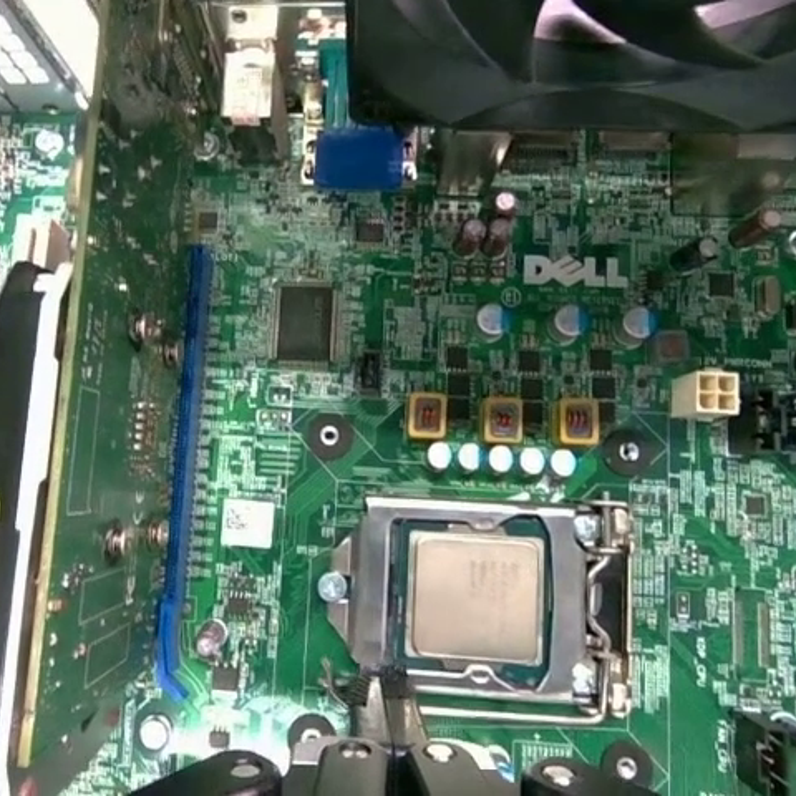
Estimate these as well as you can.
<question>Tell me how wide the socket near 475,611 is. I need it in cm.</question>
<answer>Probably around 5.1 cm.</answer>
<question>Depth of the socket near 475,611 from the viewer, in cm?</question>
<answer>About 15.7 cm from the camera.</answer>
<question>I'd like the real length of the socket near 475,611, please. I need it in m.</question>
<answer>Looks like 0.074 m.</answer>
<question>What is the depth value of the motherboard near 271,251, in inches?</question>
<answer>7.0 in or so.</answer>
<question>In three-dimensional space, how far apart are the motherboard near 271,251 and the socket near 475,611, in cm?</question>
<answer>About 10.6 cm, straight-line.</answer>
